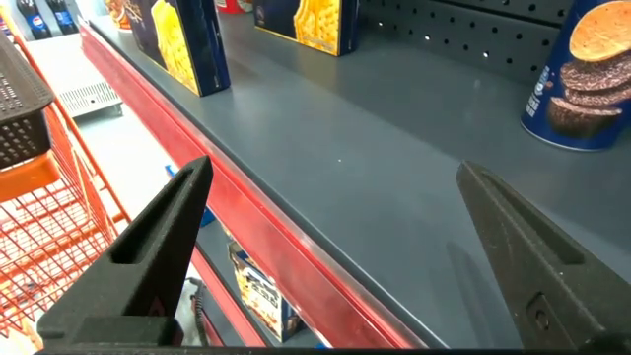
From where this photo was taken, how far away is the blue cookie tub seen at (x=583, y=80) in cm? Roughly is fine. It's about 20 centimetres away.
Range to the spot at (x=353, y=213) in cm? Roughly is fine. Depth: 18 centimetres.
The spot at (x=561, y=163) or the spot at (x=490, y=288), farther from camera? The spot at (x=561, y=163) is deeper.
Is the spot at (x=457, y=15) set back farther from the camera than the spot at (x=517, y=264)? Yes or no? Yes
